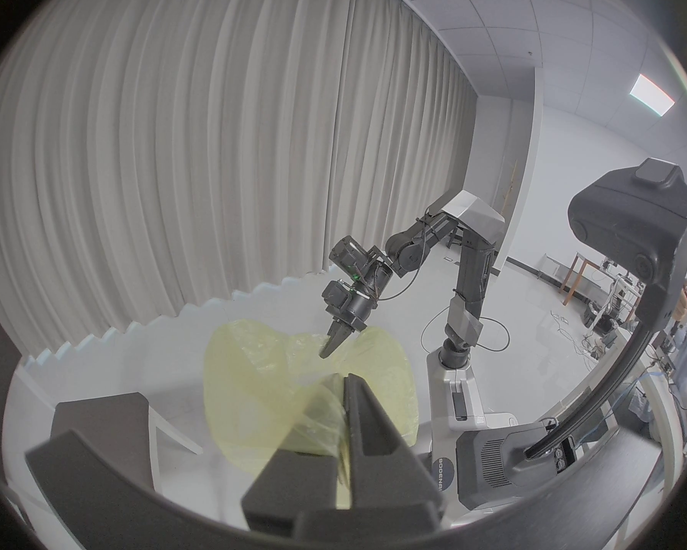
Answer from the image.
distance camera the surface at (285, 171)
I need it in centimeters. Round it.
~120 centimeters
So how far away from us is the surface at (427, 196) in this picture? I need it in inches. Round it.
~91 inches
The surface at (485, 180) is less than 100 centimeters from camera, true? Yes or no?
No
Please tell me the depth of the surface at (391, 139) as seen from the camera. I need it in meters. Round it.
~1.62 meters
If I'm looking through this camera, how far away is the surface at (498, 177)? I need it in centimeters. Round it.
~243 centimeters
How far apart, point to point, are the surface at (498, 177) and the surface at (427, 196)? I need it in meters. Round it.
~1.45 meters
